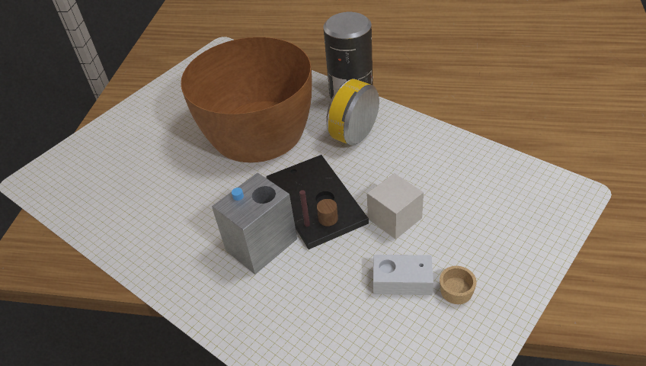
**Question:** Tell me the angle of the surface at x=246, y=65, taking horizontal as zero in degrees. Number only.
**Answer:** 81

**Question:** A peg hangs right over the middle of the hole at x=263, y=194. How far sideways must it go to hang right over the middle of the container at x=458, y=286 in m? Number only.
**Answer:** 0.220

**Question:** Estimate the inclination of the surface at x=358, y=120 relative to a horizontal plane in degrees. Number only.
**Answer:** 90

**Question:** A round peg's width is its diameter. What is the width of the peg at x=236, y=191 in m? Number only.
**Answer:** 0.012

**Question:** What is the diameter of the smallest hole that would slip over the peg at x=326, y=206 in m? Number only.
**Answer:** 0.024

